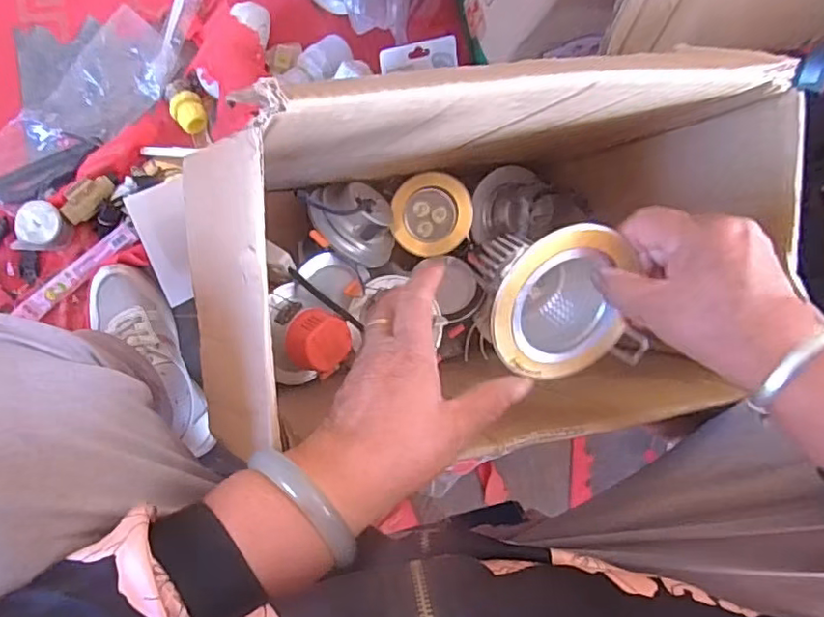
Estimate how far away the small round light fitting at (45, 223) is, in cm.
66.9
